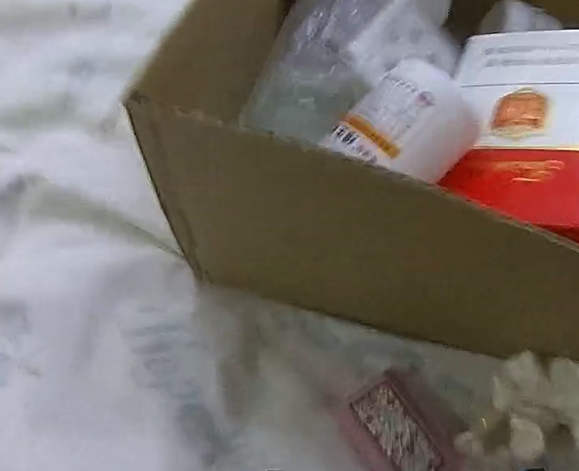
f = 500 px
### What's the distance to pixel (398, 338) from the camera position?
Close to 6.6 in.

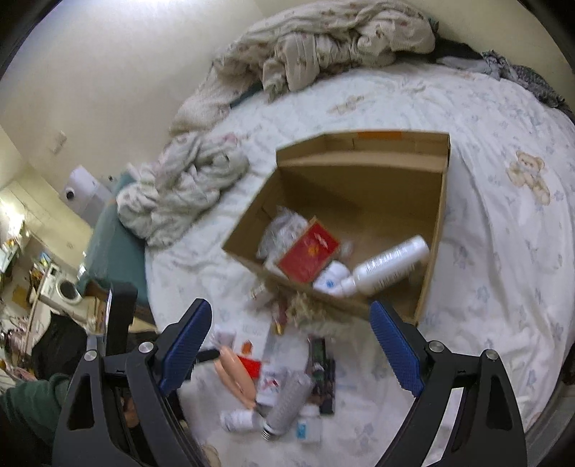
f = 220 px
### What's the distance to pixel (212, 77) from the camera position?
Close to 45.0 in.

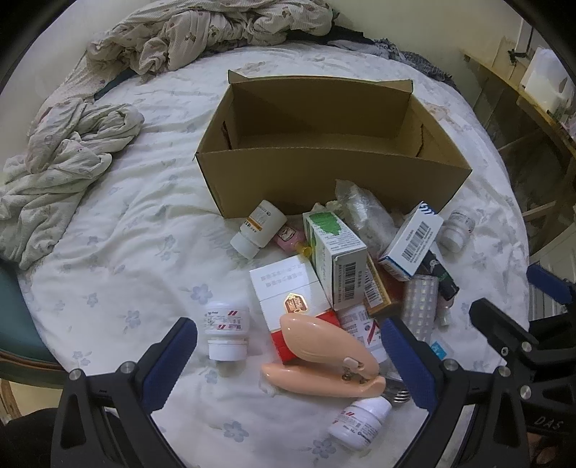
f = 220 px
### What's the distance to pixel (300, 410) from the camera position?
Close to 6.2 in.

